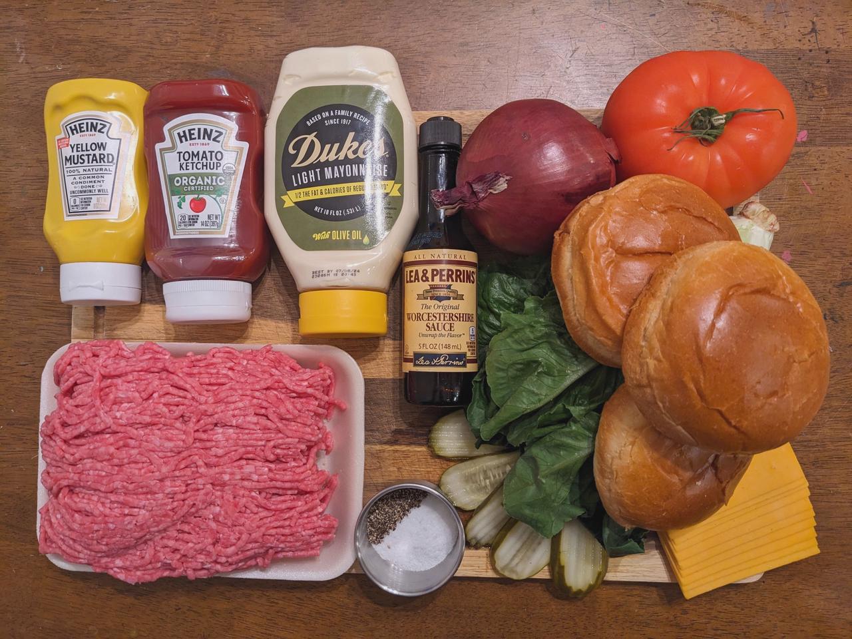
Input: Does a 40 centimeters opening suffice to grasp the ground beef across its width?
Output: Yes
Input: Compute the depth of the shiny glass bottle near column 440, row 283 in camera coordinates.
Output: The distance from the camera to the shiny glass bottle near column 440, row 283 is 42.4 centimeters.
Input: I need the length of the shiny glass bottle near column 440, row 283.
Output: A ruler laid along the shiny glass bottle near column 440, row 283 would read about 17.6 centimeters.
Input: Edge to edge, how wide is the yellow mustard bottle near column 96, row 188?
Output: The width across the yellow mustard bottle near column 96, row 188 works out to 6.2 centimeters.
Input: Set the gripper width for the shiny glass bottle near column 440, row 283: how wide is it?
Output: Measured across, the shiny glass bottle near column 440, row 283 comes to 4.4 centimeters.
